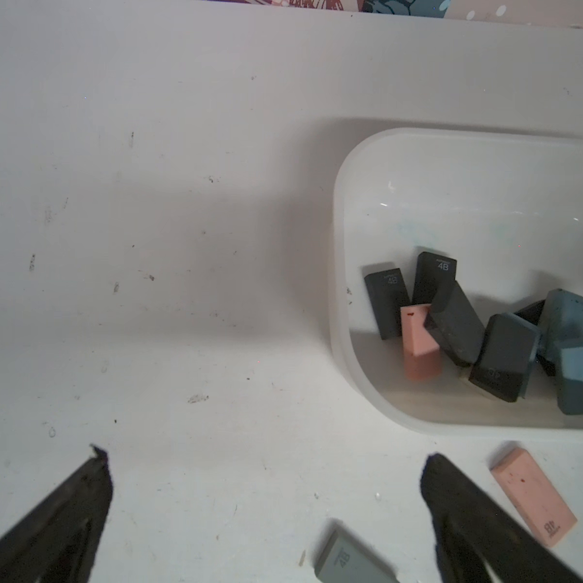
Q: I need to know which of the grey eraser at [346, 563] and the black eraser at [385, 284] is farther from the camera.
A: black eraser
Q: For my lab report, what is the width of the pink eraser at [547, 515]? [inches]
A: 1.0
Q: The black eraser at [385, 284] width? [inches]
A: 1.0
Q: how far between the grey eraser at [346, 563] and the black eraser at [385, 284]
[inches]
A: 6.3
